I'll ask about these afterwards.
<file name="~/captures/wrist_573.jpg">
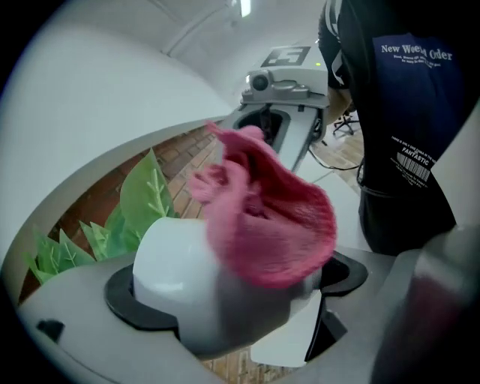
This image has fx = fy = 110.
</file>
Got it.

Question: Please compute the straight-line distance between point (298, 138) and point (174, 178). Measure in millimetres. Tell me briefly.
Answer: distance from point (298, 138) to point (174, 178) is roughly 492 millimetres

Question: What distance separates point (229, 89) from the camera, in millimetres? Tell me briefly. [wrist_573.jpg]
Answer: Point (229, 89) is at a depth of 2434 millimetres.

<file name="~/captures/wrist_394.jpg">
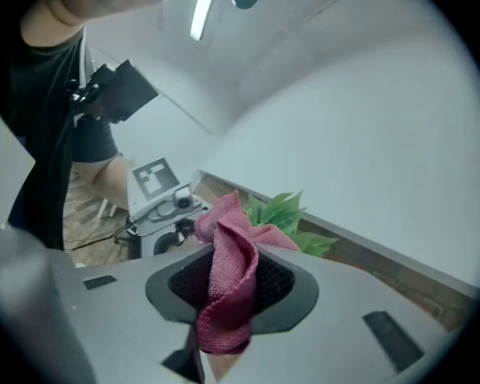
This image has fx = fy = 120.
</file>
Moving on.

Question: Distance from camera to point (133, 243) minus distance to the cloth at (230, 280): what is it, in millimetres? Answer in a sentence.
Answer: From the viewpoint, point (133, 243) is farther than the cloth at (230, 280) by approximately 1060 millimetres.

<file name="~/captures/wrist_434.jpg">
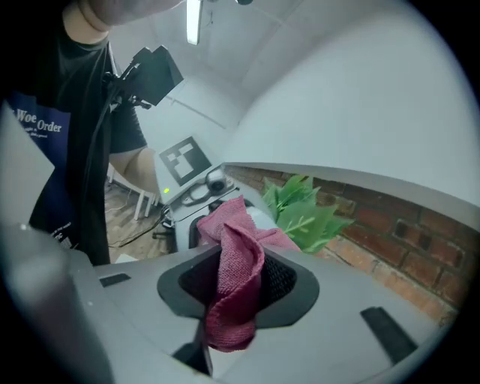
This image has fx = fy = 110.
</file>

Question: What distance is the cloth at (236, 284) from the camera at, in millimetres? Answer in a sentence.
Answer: The cloth at (236, 284) lies at roughly 80 millimetres from the camera.

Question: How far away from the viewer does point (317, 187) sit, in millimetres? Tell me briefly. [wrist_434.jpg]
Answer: The distance from the camera to point (317, 187) is 414 millimetres.

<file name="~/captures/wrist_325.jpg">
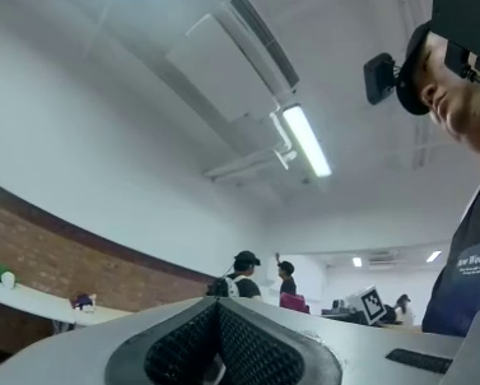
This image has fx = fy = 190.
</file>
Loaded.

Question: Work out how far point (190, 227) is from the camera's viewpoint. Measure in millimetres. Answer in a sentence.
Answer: The estimated depth of point (190, 227) from the camera is 2514 millimetres.

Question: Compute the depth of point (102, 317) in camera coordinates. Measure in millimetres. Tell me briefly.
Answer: The camera sees point (102, 317) at a depth of 1161 millimetres.

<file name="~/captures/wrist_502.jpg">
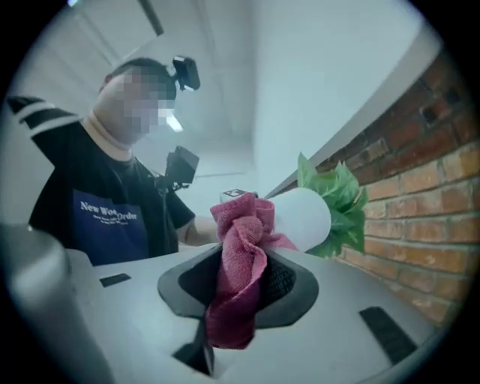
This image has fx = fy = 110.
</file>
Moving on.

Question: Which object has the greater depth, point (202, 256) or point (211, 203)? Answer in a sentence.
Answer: Looking at point (202, 256) and point (211, 203), the one further back is point (211, 203).

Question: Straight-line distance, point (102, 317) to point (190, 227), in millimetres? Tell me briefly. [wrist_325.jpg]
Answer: Straight-line distance, point (102, 317) to point (190, 227): 1530 millimetres.

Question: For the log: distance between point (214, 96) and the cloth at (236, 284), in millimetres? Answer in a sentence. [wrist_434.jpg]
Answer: The estimated distance from the cloth at (236, 284) to point (214, 96) is 2912 millimetres.

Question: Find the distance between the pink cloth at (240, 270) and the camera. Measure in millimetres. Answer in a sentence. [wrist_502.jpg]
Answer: The estimated depth of the pink cloth at (240, 270) from the camera is 74 millimetres.

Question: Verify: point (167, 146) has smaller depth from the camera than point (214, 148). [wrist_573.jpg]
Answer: Yes.

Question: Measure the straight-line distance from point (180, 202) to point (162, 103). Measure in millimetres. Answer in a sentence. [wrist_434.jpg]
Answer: In the real scene, point (180, 202) and point (162, 103) are separated by 2921 millimetres, point to point.

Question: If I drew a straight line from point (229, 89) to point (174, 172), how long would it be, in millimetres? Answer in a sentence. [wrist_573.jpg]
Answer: The vector from point (229, 89) to point (174, 172) has a length of 3324 millimetres.

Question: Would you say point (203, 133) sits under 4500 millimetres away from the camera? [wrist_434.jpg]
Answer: Yes.

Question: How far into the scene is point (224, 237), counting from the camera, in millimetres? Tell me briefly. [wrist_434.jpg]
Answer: Point (224, 237) appears at a camera distance of 100 millimetres.

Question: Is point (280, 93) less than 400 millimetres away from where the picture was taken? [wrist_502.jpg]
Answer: No.

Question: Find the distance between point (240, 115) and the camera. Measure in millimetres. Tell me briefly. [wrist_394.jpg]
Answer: The depth at point (240, 115) is 2365 millimetres.

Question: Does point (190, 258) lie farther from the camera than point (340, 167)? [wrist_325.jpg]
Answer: No.

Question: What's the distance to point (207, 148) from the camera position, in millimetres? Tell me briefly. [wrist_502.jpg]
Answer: The z-distance from the camera to point (207, 148) is 2904 millimetres.

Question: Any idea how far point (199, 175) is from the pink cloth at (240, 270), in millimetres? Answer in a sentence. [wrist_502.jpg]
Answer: Going straight from point (199, 175) to the pink cloth at (240, 270) covers 2925 millimetres.

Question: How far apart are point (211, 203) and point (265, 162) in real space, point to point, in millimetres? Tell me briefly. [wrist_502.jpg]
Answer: The distance of point (211, 203) from point (265, 162) is about 1711 millimetres.

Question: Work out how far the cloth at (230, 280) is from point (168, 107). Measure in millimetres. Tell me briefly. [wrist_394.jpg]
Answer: The cloth at (230, 280) and point (168, 107) are 2783 millimetres apart.

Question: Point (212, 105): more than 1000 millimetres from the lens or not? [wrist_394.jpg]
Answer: Yes.

